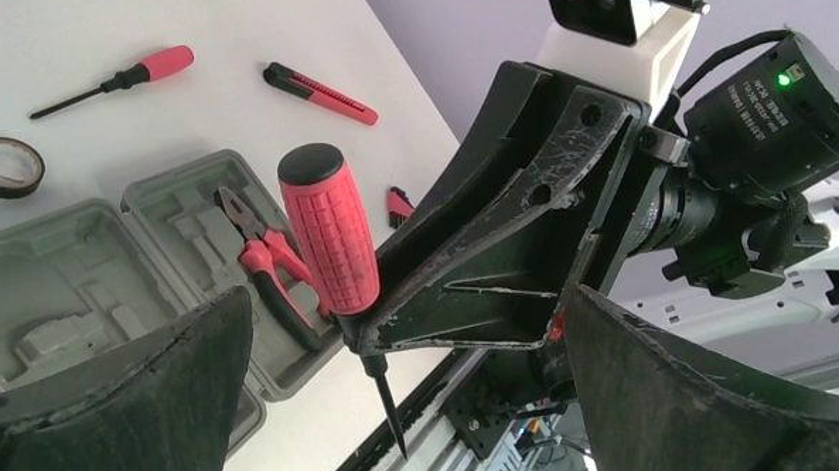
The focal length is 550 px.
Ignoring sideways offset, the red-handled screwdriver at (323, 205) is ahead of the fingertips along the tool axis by 1.9cm.
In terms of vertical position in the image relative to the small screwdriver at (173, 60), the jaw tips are further down.
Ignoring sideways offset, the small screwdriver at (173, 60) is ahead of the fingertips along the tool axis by 35.7cm.
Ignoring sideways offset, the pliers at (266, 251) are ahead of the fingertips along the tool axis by 20.4cm.
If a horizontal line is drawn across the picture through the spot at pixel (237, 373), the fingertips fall above it.
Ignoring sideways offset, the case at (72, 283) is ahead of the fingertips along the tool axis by 12.8cm.
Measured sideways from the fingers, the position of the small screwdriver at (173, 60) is 21.4cm left.
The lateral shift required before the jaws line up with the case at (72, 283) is 22.6cm left.
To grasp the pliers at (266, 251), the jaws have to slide left.
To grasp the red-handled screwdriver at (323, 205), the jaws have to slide left.
